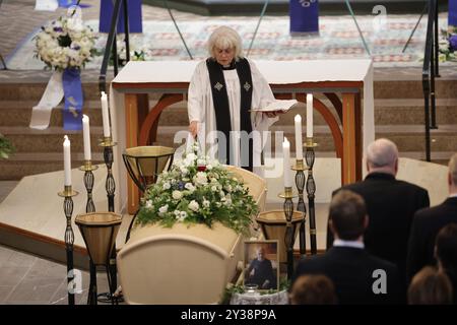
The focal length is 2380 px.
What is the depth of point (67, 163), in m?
13.953
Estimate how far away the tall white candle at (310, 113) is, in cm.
1497.2
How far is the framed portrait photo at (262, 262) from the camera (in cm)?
1319.6
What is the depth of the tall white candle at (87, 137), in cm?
1465.6
